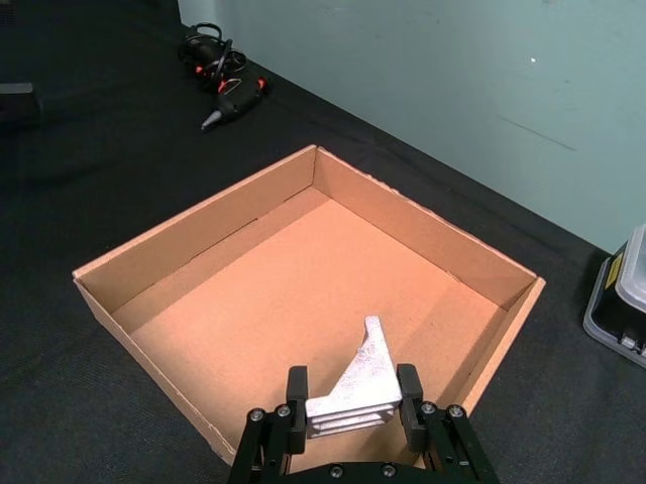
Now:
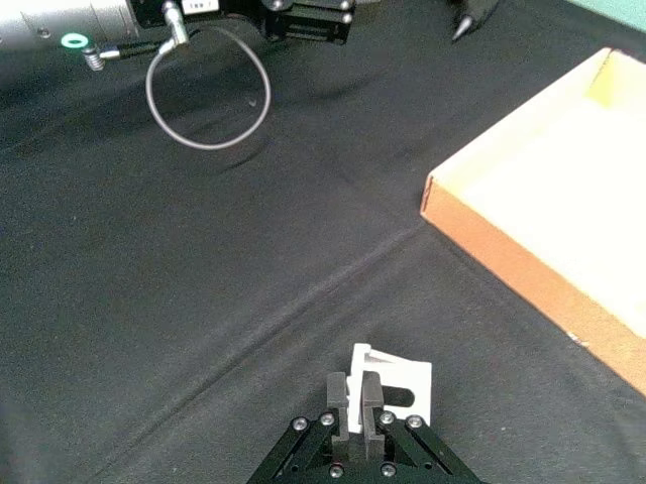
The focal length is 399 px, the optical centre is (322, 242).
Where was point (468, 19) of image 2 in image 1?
[218, 113]
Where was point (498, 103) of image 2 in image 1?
hidden
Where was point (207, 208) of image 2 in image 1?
out of view
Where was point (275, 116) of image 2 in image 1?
out of view
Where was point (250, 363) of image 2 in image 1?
out of view
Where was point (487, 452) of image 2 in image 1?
out of view
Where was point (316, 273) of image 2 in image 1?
out of view
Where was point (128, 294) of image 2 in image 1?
out of view
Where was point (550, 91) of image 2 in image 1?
[247, 184]
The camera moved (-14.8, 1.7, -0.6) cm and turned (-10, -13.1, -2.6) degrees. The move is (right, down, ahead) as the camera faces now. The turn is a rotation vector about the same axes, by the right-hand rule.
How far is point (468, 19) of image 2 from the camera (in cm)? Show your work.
Same point in image 1: (218, 113)
Lens distortion: small
Corrected for the turn = (218, 113) rotated by (10, 13.1, 2.6) degrees = (315, 33)
Disparity in x = 315 - 468 = -153 px
Pixels from centre = 315 - 322 = -7 px
Depth = (focal length * move right - pixels from centre * move ahead) / disparity = (399 * (-14.8) - (-7) * (-0.6)) / (-153) = (-5905.2 - 4.2) / (-153) = -5909.4 / (-153) = 38.6 cm
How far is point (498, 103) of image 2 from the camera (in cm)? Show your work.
Same point in image 1: hidden, so can't triangulate
Estimated depth ≈ 33.5 cm
